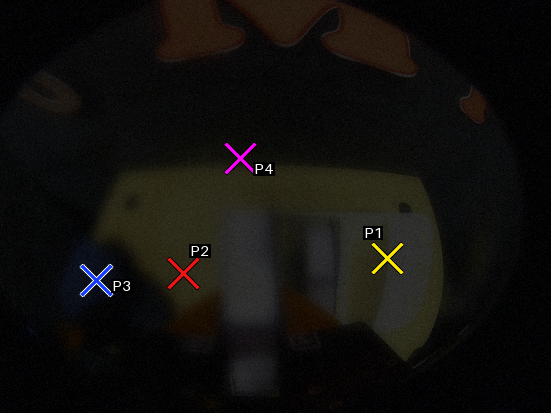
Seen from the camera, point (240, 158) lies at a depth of 485 mm.
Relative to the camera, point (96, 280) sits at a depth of 236 mm.
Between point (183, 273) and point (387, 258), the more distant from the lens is point (183, 273).
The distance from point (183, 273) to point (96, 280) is 232 mm.
